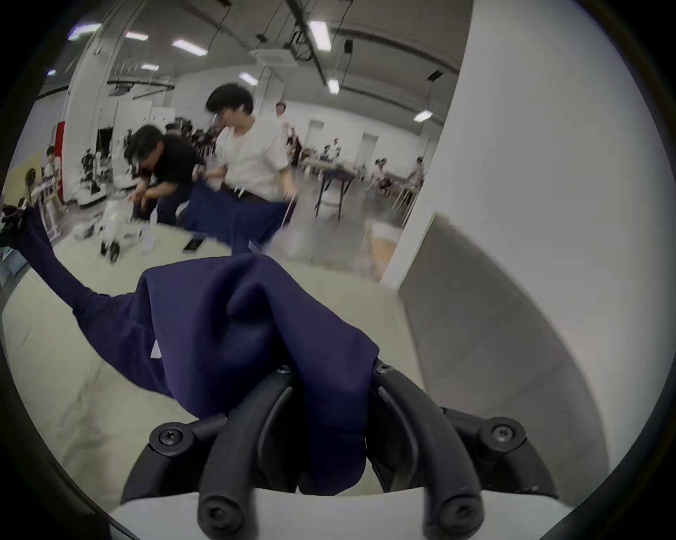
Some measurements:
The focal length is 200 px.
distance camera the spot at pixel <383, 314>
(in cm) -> Roughly 65.9 centimeters from the viewpoint.
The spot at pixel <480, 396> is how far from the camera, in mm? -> It's 277 millimeters away.
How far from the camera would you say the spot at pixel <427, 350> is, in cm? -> Maybe 52.0 centimeters.
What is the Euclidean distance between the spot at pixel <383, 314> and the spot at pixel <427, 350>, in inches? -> Estimated: 7.6 inches.
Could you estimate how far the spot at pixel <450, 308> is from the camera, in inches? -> It's 18.7 inches away.
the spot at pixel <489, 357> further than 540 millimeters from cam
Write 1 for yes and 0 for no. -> 0
